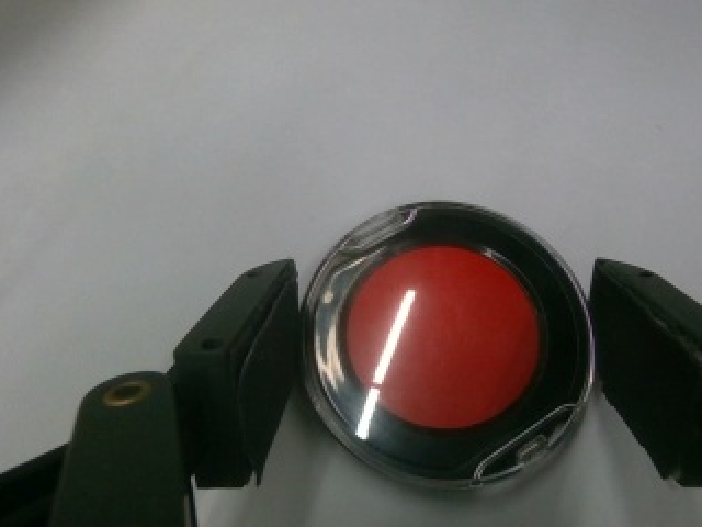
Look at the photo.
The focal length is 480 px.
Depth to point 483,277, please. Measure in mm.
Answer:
Around 87 mm
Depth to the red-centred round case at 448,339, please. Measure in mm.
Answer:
Around 83 mm
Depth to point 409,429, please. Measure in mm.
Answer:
Around 78 mm
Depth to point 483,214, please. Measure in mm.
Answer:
Around 92 mm
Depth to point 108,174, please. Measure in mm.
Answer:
Around 136 mm
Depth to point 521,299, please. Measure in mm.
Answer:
Around 85 mm
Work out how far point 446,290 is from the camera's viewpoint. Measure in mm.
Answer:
Around 86 mm
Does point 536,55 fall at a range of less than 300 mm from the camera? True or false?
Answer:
True
